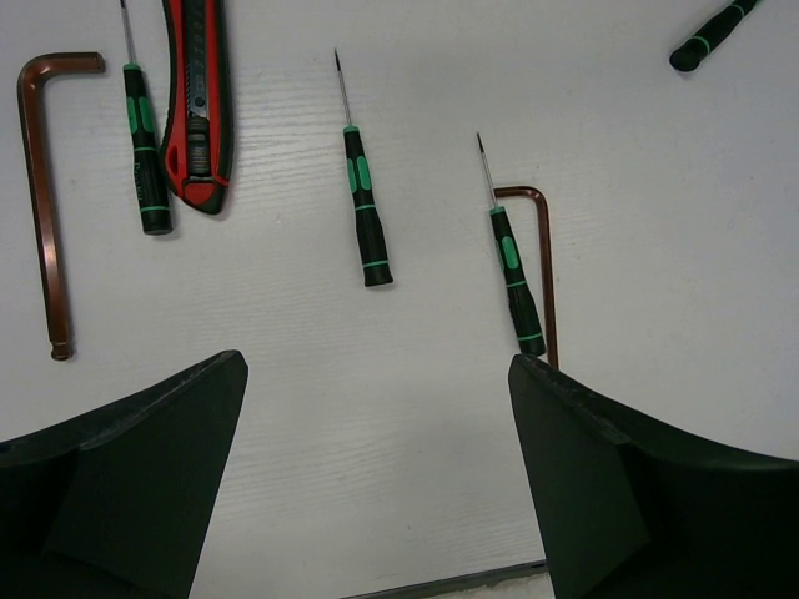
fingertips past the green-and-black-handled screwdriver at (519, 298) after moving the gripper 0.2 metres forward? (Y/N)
Y
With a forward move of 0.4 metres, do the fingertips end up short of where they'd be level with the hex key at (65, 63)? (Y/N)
N
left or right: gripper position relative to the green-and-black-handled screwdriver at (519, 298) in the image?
left
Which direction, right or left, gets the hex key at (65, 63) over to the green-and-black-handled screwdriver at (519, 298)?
right
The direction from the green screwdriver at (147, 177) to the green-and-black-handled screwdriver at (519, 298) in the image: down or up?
down
